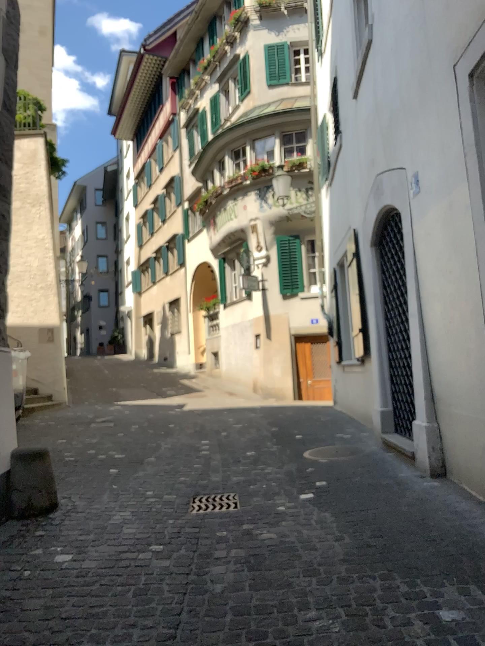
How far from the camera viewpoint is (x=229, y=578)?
2.80m

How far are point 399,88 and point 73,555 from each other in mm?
4382

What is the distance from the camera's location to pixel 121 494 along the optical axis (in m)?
4.39

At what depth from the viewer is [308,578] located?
2738 millimetres

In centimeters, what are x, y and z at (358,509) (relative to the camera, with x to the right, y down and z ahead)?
(79, 129, 371)

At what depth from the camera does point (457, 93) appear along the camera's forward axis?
3.45 m

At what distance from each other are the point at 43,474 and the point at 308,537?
6.74ft

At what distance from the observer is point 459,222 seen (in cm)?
356

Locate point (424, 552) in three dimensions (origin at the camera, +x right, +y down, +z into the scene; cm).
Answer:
(97, 124, 292)

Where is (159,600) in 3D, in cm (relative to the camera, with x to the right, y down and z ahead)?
(-40, 134, 260)

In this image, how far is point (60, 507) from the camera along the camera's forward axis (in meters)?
4.08

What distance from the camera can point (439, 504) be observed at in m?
3.68

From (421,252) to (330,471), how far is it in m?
2.05

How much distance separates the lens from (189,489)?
4492 mm

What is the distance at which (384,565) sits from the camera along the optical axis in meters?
2.81
